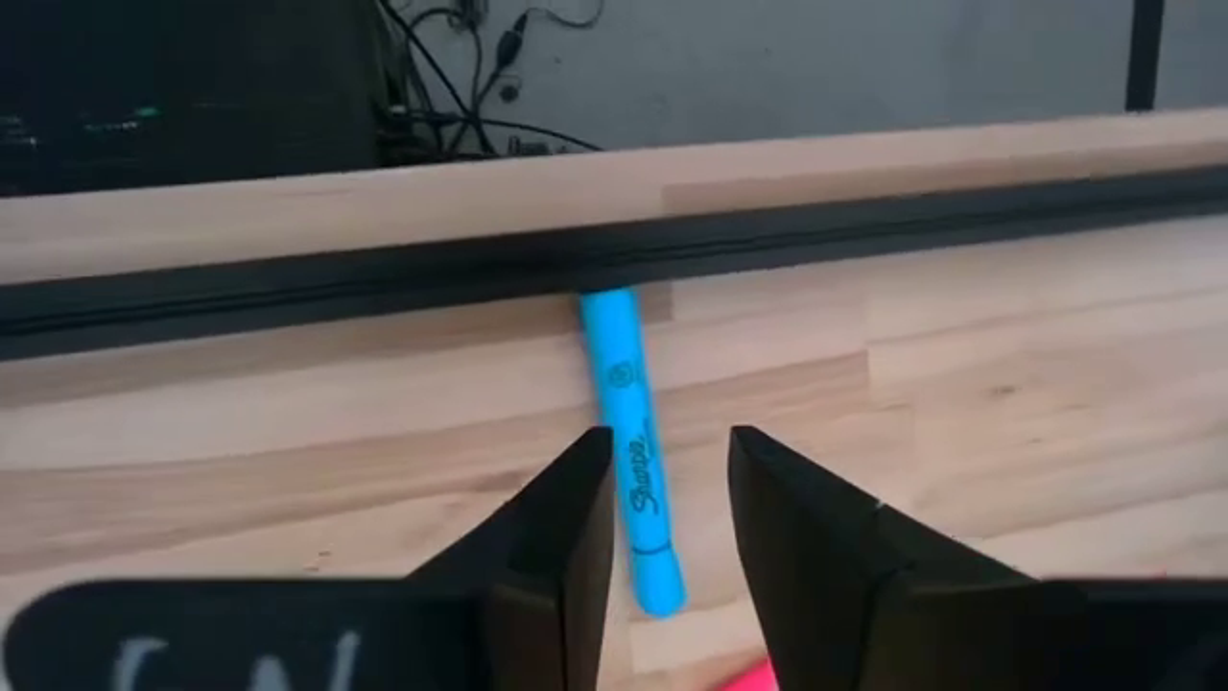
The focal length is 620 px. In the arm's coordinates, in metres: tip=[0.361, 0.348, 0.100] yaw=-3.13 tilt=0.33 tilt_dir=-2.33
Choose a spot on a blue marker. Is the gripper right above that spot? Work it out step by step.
Blue marker: at (607, 308)
Going straight down, the gripper lands at: (578, 373)
Offset right in the picture ≈ 0.006 m
Offset up in the picture ≈ 0.023 m
Picture right, in the arm's axes = (cos(yaw), sin(yaw)) = (cos(-3.13), sin(-3.13)) = (-1.000, -0.012)
Picture up, in the arm's axes = (-sin(yaw), cos(yaw)) = (0.012, -1.000)
Move = offset right * picture right + offset up * picture up = 0.006 * (-1.000, -0.012) + 0.023 * (0.012, -1.000) = (-0.006, -0.023) m
Goal = tip + move = (0.361, 0.348) + (-0.006, -0.023) = (0.355, 0.325) m
Length of the move = sqrt((-0.006)^2 + (-0.023)^2) = 0.024 m
Lined up (within 0.02 m)? 0.024 >= 0.02, so no
